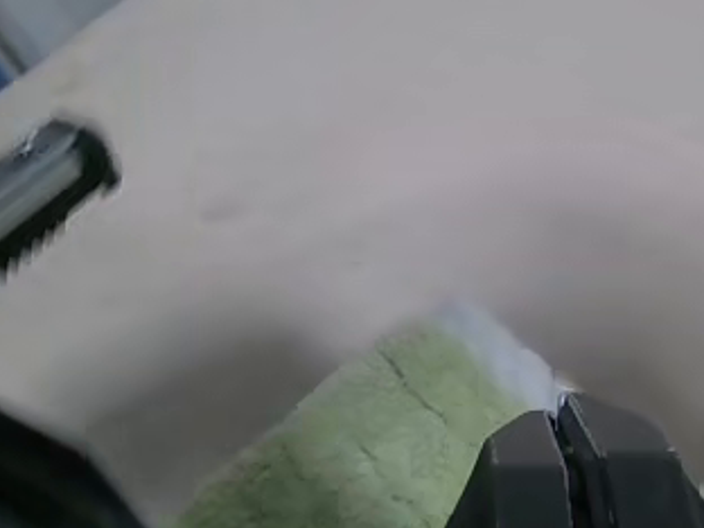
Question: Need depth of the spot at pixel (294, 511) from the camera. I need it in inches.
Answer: approx. 5.8 in

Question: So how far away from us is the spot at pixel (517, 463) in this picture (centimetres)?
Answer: approx. 7.6 cm

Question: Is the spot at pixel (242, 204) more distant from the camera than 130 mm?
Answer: yes

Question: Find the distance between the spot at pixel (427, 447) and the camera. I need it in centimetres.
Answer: approx. 14.5 cm

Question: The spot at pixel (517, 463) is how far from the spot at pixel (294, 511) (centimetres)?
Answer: approx. 7.8 cm

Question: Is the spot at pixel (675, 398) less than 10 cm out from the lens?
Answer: no

